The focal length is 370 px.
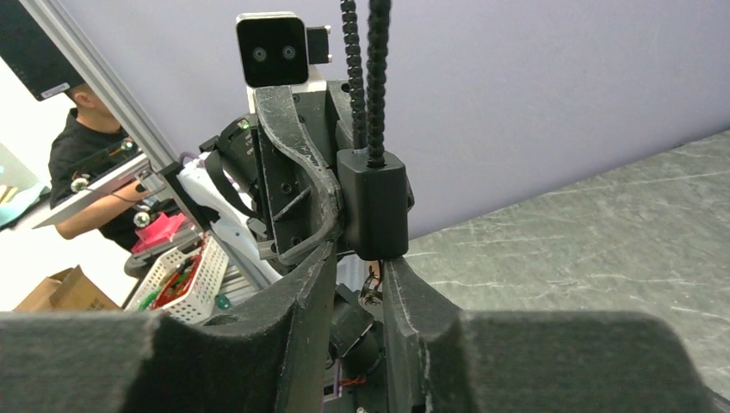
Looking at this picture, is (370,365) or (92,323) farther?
(370,365)

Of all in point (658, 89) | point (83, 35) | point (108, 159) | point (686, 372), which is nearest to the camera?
point (686, 372)

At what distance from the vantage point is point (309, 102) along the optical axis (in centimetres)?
22.7

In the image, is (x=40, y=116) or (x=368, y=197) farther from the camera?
(x=40, y=116)

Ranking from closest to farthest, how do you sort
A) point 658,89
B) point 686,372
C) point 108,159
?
point 686,372, point 658,89, point 108,159

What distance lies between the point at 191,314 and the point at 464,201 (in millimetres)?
638

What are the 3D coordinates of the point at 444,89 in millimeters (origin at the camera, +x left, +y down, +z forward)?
(-127, -201, 649)

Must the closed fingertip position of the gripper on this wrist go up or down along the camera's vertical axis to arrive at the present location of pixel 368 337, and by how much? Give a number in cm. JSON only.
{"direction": "down", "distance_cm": 17.3}

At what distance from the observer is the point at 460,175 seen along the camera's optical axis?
29.03 inches

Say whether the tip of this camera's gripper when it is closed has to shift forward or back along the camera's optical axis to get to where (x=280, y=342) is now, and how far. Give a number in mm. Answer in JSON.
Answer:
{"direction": "back", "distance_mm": 83}

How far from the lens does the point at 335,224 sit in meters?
0.15

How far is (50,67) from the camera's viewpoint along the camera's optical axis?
0.71 m

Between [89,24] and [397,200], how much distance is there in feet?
2.31

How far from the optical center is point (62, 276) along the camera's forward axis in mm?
2308

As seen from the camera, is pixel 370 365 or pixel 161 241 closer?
pixel 370 365

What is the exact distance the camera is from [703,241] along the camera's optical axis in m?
0.52

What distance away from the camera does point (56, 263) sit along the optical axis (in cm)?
242.4

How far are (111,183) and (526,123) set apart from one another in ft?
2.85

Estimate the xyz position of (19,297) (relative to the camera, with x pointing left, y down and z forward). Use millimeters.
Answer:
(2071, 544, 2173)

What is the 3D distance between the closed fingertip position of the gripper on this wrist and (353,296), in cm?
37.0

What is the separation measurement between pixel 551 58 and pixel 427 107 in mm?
221

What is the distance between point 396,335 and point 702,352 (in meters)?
0.51

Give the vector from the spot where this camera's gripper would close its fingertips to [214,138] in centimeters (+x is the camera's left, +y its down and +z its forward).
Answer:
(12.0, -7.1, 14.8)

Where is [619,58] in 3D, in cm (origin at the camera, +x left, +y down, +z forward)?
(-42.3, -24.9, 63.1)

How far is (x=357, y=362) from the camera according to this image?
1.744 ft

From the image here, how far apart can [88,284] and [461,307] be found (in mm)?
2655

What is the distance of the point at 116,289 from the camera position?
271.6 cm
